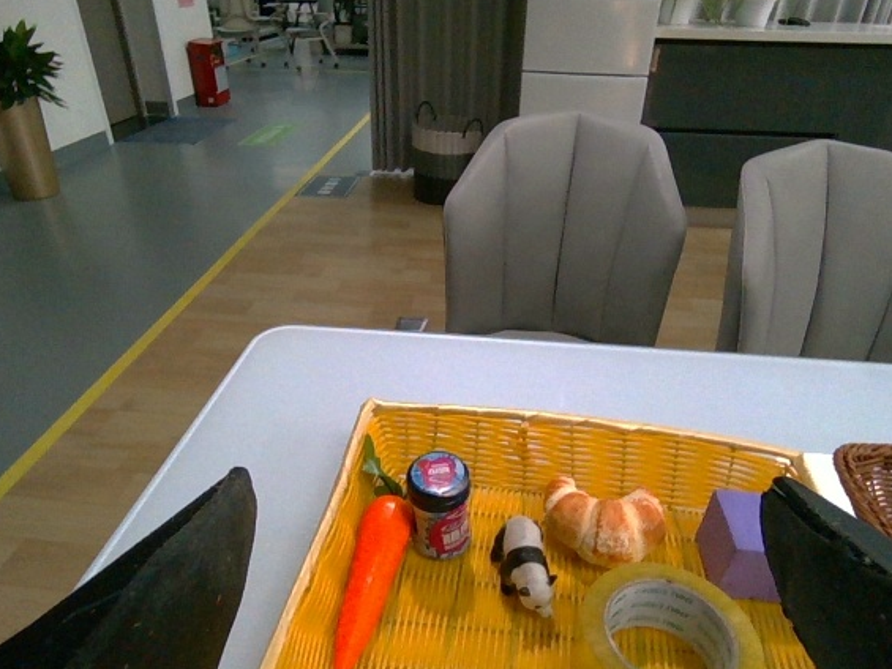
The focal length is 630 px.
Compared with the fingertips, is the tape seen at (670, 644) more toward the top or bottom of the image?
bottom
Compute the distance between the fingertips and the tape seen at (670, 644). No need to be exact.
0.41 m
